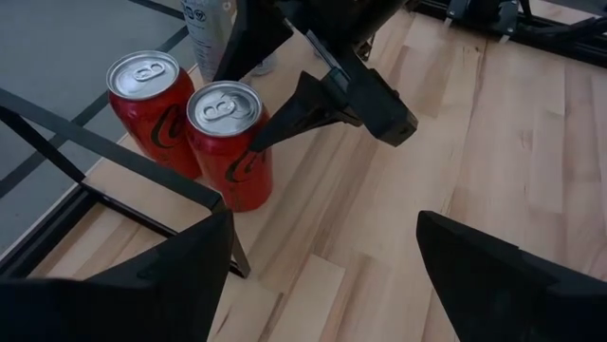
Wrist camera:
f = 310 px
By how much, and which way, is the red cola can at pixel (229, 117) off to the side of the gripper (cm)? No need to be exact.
6 centimetres to the left

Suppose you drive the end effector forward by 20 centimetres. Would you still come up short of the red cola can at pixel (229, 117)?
no

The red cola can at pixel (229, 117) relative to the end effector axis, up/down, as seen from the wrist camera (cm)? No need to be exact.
2 centimetres up

